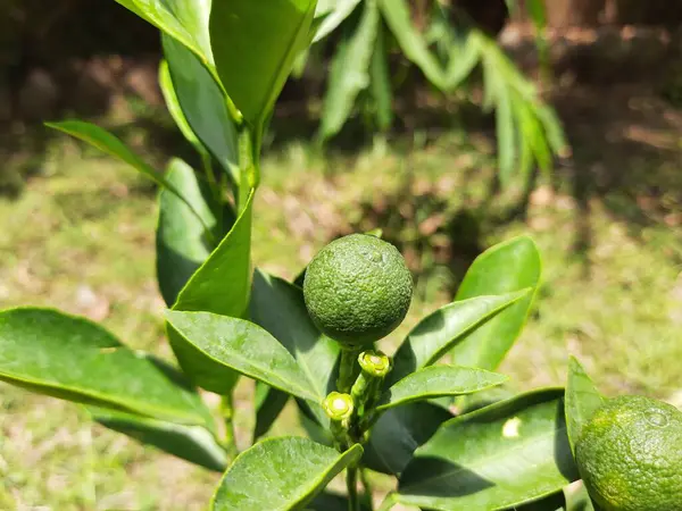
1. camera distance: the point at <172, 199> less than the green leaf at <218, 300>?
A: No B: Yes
A
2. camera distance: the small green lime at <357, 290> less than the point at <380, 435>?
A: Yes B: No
A
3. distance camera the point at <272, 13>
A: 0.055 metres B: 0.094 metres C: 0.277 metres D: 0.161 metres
C
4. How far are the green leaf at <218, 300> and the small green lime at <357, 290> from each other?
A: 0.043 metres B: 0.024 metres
A
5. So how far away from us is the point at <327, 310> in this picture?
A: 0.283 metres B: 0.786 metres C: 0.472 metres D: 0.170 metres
A
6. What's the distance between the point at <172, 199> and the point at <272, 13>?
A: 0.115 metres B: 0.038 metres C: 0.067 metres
A
